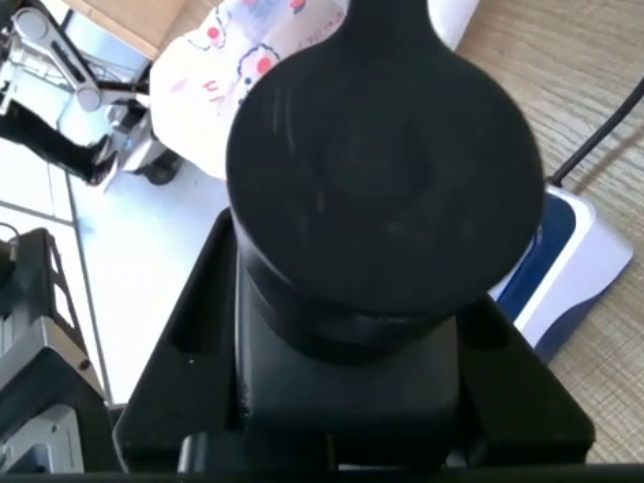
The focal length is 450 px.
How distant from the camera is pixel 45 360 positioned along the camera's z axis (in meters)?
0.46

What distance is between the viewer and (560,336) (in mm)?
217

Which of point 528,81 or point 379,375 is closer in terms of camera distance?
point 379,375

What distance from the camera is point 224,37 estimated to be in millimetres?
422

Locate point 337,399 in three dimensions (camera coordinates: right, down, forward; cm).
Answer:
(0.2, 2.4, 6.8)

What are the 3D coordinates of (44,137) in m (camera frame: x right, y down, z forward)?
(-1.480, -0.558, 2.231)

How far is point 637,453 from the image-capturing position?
20.0 cm

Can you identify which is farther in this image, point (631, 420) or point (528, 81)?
point (528, 81)

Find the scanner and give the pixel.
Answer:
[575,261]

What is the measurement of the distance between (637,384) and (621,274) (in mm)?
49

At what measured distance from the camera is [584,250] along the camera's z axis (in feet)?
0.60

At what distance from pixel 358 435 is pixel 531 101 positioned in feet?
0.86

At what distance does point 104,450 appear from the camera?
1.340ft

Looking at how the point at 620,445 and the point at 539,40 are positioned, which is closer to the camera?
the point at 620,445

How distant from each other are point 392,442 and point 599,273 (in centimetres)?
17.3

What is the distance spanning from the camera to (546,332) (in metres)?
0.20

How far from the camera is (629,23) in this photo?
25.3cm

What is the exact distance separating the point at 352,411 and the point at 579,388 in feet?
0.64
